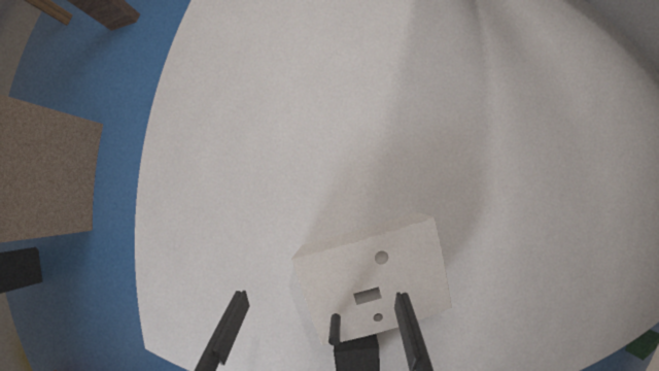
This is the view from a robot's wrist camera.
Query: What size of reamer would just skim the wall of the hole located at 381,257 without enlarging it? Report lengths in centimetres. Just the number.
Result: 1
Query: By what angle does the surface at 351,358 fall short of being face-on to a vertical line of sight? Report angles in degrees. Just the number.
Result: 0
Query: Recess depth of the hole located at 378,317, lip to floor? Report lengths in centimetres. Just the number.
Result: 1
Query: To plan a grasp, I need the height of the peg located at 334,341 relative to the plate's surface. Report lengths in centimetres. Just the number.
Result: 3
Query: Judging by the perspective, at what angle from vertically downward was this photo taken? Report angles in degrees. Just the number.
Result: 3
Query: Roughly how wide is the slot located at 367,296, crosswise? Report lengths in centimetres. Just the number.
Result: 1
